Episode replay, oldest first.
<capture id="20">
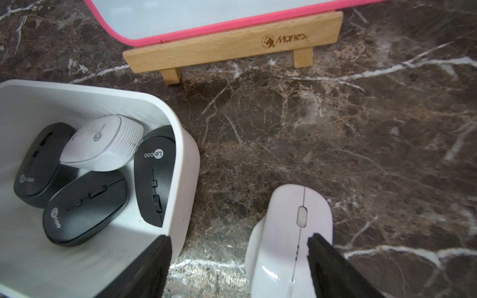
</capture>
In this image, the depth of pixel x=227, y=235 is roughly 17.2cm.
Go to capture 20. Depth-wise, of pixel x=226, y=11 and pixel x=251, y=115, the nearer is pixel x=226, y=11.
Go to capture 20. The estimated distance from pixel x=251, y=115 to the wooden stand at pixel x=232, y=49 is 6.6cm.
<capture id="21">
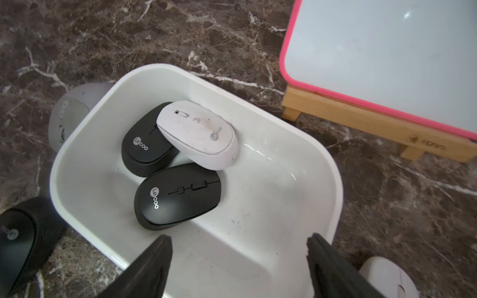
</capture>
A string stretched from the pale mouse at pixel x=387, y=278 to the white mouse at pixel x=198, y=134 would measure 23.1cm.
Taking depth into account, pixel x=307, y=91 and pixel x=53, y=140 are 31.8cm apart.
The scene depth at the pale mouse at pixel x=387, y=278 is 16.2cm.
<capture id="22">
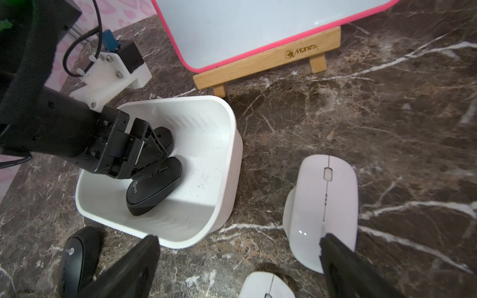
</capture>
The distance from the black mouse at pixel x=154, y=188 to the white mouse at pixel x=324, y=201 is 21.9cm.
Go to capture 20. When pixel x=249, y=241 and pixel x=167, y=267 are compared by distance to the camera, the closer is pixel x=167, y=267.
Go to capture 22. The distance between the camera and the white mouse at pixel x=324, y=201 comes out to 16.2cm.
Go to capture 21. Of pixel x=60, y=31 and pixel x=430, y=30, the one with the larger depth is pixel x=60, y=31.
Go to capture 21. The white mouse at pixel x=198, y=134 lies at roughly 18.1cm from the camera.
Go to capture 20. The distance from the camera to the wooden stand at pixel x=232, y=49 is 14.7cm.
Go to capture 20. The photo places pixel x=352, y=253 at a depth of 15.1cm.
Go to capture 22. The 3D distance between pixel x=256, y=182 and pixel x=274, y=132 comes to 7.0cm.
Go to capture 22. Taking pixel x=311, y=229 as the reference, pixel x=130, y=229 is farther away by 2.6cm.
